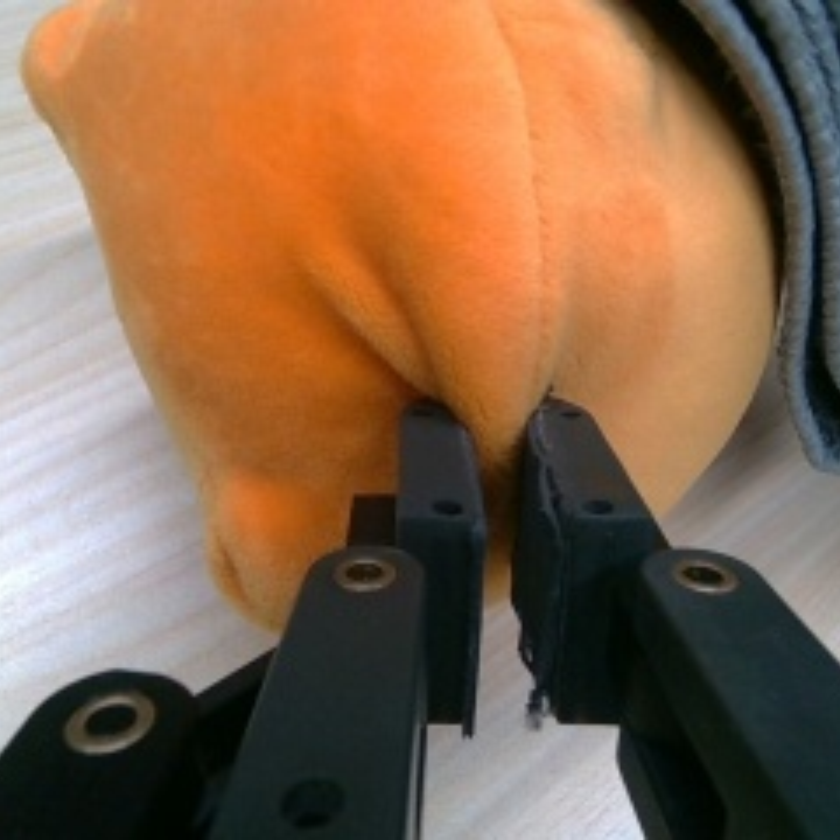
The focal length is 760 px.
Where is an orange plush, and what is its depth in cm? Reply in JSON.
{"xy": [425, 194], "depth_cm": 9.2}
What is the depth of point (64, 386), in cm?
18.2
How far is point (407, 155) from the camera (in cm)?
8.7
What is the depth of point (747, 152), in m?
0.123
